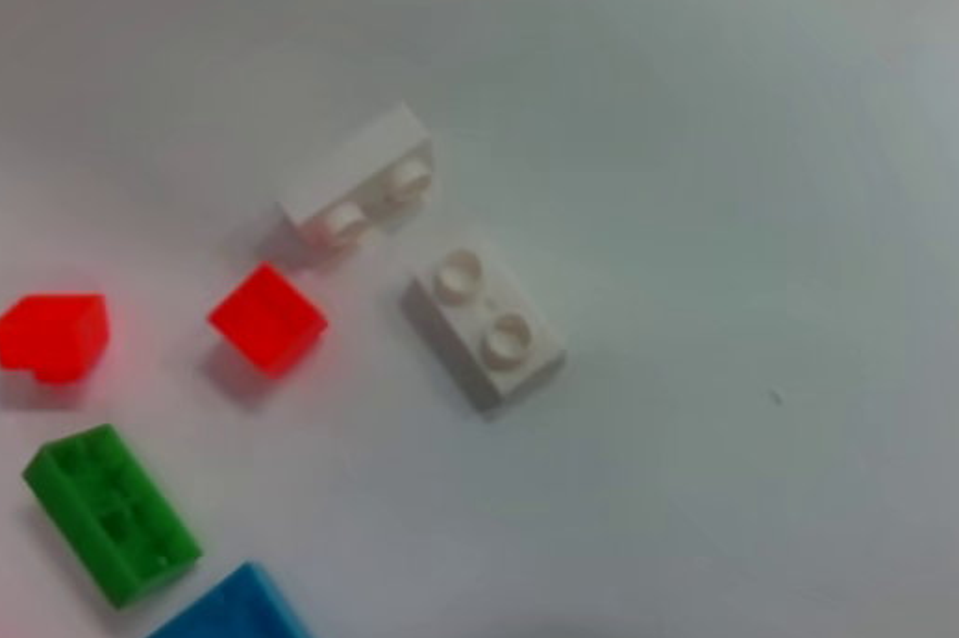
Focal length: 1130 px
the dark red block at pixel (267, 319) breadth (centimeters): 1.7
